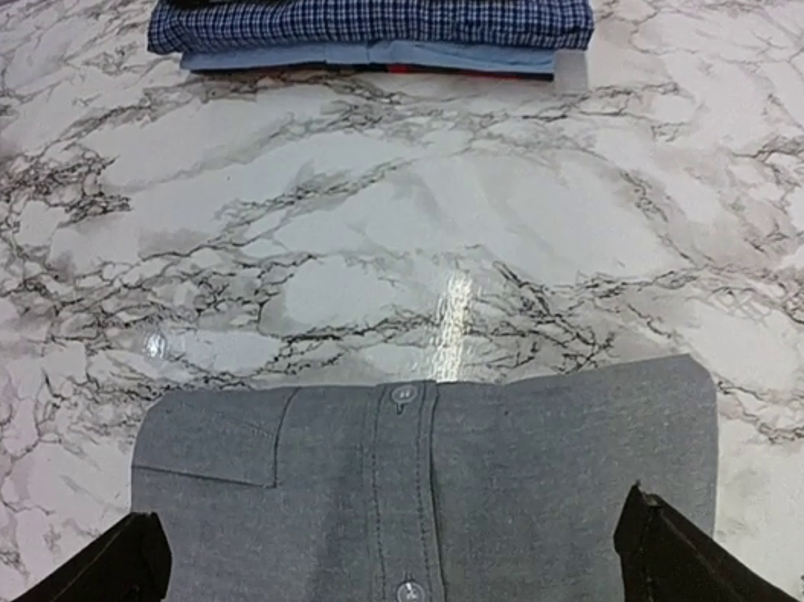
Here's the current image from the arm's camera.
- the pale round button at [412, 598] offset from fingertips along pointing direction: 48 millimetres
- in-plane offset from the gripper axis to the pale round button at [412, 598]: right by 13 millimetres and down by 106 millimetres
